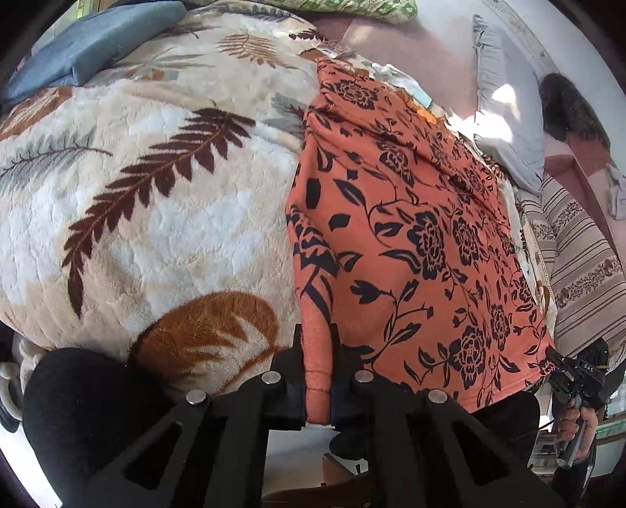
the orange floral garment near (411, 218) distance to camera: 21.3 cm
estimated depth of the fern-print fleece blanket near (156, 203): 13.3 cm
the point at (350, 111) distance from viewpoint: 25.0 cm
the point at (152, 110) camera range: 14.7 cm
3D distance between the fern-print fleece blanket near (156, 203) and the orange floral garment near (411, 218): 21.6 cm
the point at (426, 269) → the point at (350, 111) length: 20.9 cm
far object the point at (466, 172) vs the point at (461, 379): The point at (466, 172)
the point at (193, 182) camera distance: 15.1 cm
